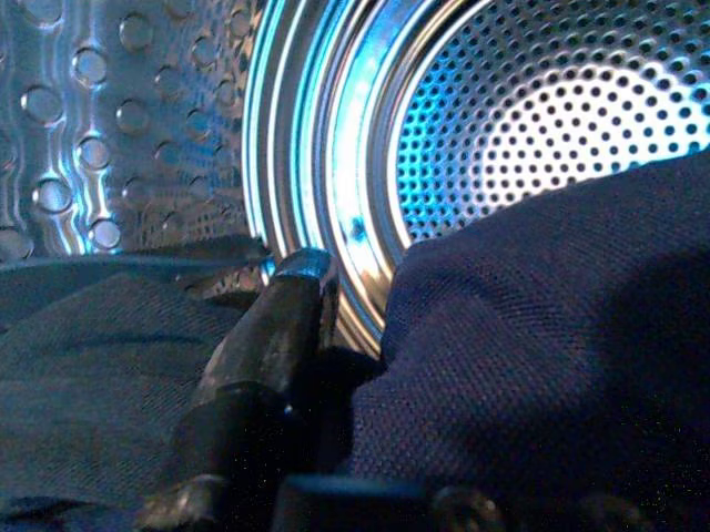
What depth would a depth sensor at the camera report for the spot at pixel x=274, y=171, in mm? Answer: 438 mm
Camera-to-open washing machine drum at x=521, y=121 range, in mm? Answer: 416 mm
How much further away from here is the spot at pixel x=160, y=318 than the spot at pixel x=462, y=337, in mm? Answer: 38 mm
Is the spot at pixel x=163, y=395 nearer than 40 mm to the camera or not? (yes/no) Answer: no
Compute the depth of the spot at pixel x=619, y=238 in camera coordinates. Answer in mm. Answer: 60 mm
